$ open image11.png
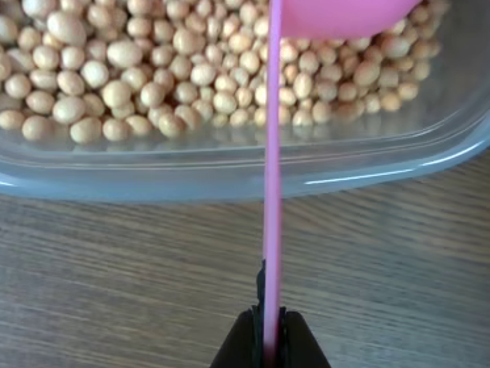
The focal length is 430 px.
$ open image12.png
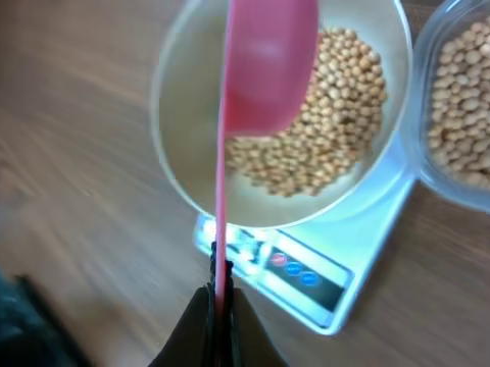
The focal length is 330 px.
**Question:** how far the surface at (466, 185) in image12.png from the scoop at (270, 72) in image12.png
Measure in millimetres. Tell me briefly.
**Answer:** Roughly 132 millimeters in a straight line.

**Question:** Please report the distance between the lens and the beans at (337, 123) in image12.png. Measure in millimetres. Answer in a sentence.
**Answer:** I'd say 221 millimeters.

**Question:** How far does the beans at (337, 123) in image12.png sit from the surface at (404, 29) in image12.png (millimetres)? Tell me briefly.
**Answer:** Straight line: 73 millimeters.

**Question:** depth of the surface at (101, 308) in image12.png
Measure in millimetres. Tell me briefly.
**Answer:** 432 millimeters or so.

